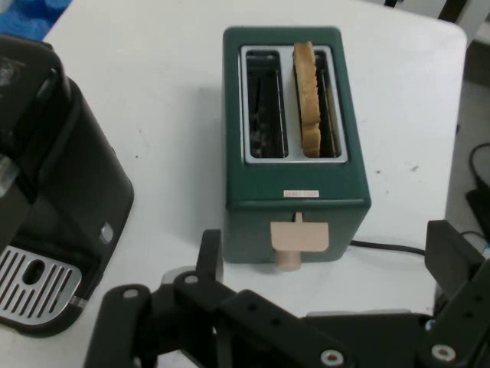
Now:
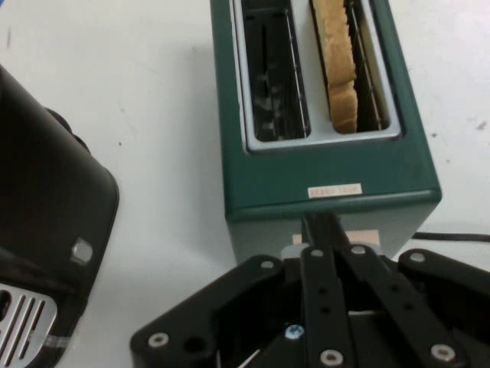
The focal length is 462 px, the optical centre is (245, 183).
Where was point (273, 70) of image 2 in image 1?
[263, 112]
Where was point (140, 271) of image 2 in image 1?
[146, 255]
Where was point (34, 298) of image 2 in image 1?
[63, 267]
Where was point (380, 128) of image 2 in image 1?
[335, 156]
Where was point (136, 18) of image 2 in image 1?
[155, 60]
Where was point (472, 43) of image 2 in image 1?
[413, 106]
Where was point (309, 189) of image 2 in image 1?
[284, 191]
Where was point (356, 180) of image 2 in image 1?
[315, 188]
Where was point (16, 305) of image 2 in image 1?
[48, 272]
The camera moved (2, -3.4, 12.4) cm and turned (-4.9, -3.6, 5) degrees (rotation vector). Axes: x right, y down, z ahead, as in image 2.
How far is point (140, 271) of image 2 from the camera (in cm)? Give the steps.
In image 1: (146, 255)
Lens distortion: small
Corrected for the turn = (146, 255) rotated by (4.9, 3.6, -5) degrees = (182, 221)
Shift in y = 221 - 271 = -50 px
Pixels from centre = 221 - 183 = 38 px
Depth = (focal length · move down - pixels from centre · move ahead) / shift = (462 · (-3.4) - 38 · 12.4) / (-50) = (-1570.8 - 471.2) / (-50) = -2042 / (-50) = 40.8 cm
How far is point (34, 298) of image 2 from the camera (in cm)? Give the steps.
In image 1: (63, 267)
Lens distortion: small
Corrected for the turn = (63, 267) rotated by (4.9, 3.6, -5) degrees = (104, 239)
Shift in x = 104 - 34 = 70 px
Pixels from centre = 104 - 245 = -141 px
Depth = (focal length · move right - pixels from centre · move ahead) / shift = (462 · 2 - (-141) · 12.4) / 70 = (924 - (-1748.4)) / 70 = 2672.4 / 70 = 38.2 cm
